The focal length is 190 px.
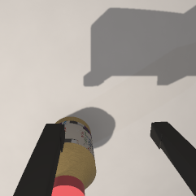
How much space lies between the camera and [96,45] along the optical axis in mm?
229

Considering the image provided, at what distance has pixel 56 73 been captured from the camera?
233 millimetres

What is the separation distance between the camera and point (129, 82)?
0.803 feet

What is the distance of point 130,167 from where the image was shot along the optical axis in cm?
27.9

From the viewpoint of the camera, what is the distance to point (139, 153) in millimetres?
274

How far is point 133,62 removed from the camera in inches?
9.41

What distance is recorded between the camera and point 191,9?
0.746 feet
